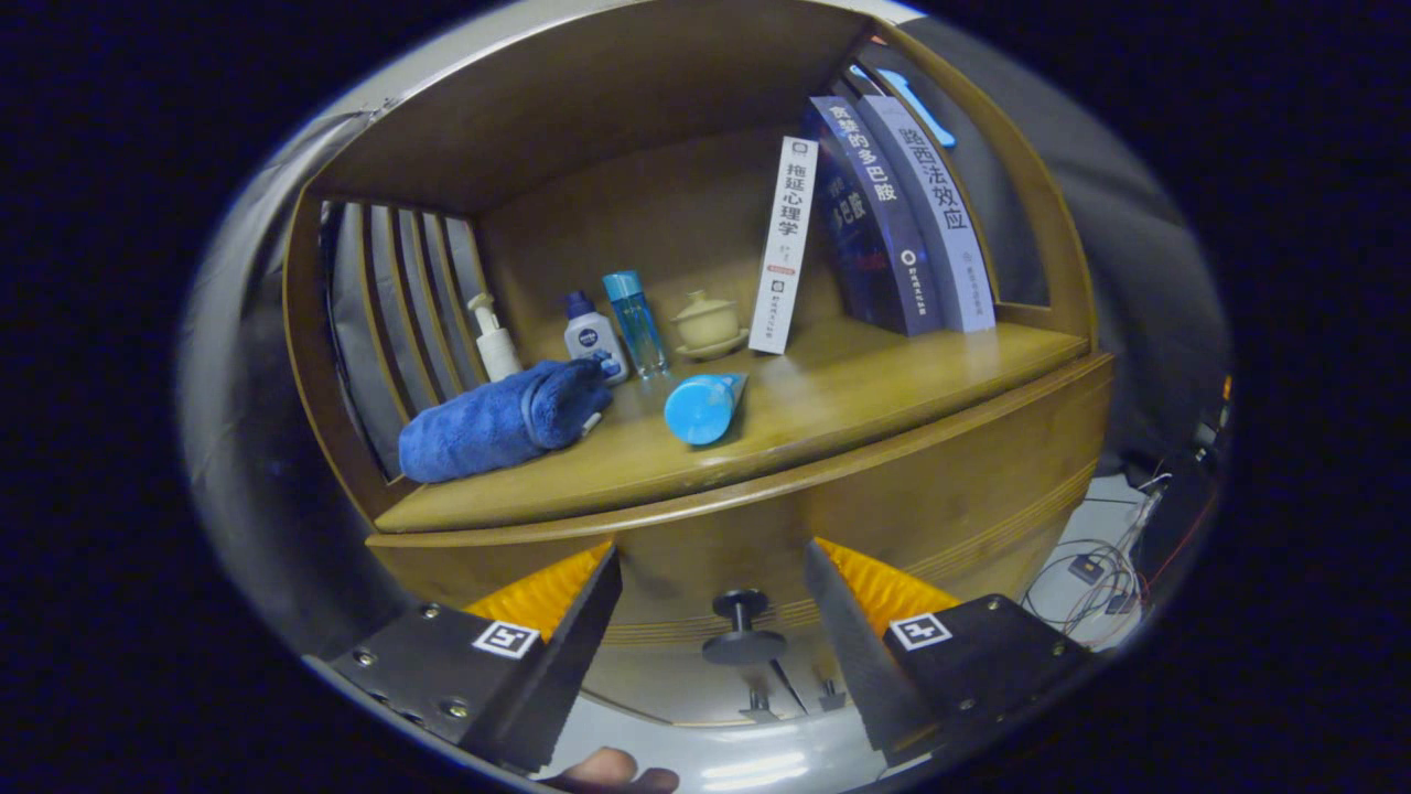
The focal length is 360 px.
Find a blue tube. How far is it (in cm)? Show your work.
Location: (703, 405)
Endpoints: (664, 410), (738, 410)
Apparent size = 738 - 664 = 74 px
True size ≈ 3.3 cm
Depth = focal length * true size / apparent size = 360 * 3.3 / 74 = 16.1 cm
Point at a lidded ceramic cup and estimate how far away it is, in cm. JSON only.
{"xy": [707, 322], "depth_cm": 36.1}
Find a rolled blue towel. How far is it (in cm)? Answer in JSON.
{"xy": [501, 421], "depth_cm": 20.6}
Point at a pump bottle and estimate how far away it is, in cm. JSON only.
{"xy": [494, 340], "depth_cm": 37.2}
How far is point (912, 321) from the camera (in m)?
0.24
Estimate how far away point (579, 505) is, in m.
0.15
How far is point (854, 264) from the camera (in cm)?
31.4
